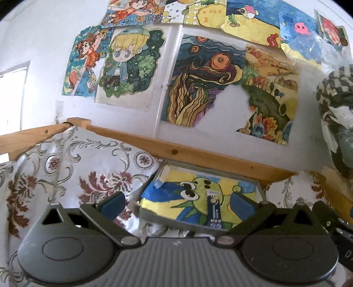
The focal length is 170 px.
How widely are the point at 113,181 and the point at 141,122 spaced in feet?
0.98

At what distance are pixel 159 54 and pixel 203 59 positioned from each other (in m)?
0.17

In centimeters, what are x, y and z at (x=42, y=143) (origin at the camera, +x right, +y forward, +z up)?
(-39.3, 35.4, 2.8)

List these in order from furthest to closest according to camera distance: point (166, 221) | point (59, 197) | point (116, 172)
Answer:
point (116, 172) → point (166, 221) → point (59, 197)

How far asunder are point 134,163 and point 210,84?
389mm

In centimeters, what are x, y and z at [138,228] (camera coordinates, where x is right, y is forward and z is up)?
(-9.5, 36.2, -18.4)

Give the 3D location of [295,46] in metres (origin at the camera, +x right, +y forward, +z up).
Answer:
(0.510, 0.454, 0.467)

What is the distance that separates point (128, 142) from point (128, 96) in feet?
0.63

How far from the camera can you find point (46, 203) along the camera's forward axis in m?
0.27

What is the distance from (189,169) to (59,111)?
0.71 metres

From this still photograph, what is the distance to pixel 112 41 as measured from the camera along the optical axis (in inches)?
21.94

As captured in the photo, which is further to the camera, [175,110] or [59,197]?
[175,110]

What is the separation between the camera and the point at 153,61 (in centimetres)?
56.4

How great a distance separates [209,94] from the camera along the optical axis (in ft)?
1.87

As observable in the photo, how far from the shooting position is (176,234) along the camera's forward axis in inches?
13.76

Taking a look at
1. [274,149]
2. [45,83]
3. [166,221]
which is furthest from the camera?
[45,83]

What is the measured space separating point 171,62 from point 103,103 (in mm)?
331

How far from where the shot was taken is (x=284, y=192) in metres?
0.43

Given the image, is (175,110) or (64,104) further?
(64,104)

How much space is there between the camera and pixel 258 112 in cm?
56.1

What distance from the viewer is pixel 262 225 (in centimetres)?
6.9

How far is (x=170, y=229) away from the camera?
0.36 m

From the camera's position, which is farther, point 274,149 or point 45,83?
point 45,83
